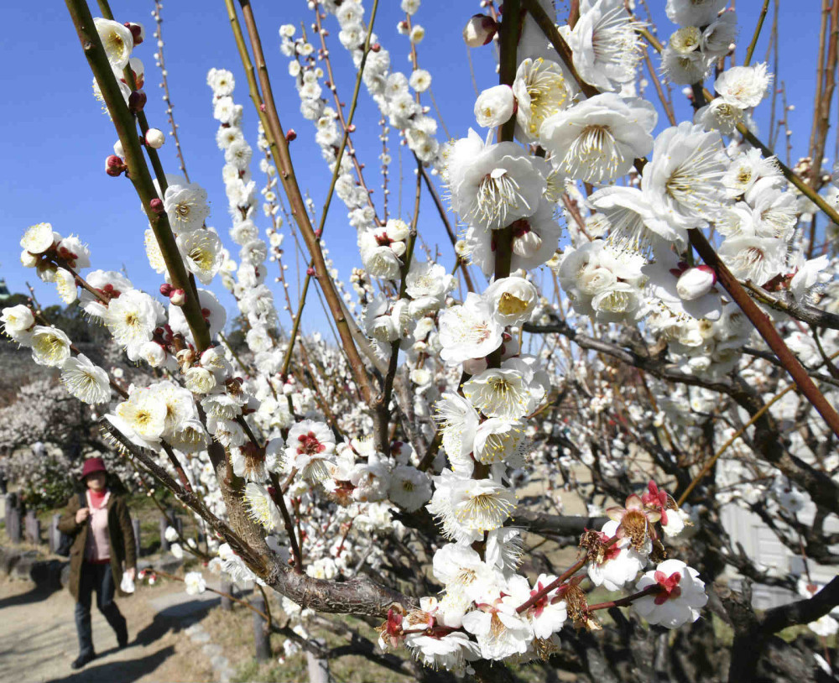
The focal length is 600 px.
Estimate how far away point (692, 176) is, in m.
1.15
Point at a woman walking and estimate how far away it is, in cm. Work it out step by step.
Pixel: (98, 555)
Edge pixels: (90, 660), (98, 457)
Size in the image = √((98 − 90)² + (660 − 457)²) = 203 px
Real size ≈ 145.2 cm
Depth = focal length × real size / size in the image = 600 × 145.2 / 203 = 429.2 cm
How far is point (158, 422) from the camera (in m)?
1.38
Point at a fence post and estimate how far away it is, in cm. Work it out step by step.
Pixel: (260, 631)
Edge pixels: (257, 593), (263, 660)
Size in the image = √((263 − 257)² + (660 − 593)²) = 67 px
Real size ≈ 44.7 cm
Depth = focal length × real size / size in the image = 600 × 44.7 / 67 = 400.3 cm
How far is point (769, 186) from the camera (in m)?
1.38
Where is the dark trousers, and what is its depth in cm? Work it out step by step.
Pixel: (103, 602)
Edge pixels: (92, 653), (96, 564)
Size in the image = √((96 − 92)² + (653 − 564)²) = 89 px
Real size ≈ 63.6 cm
Depth = focal length × real size / size in the image = 600 × 63.6 / 89 = 428.8 cm
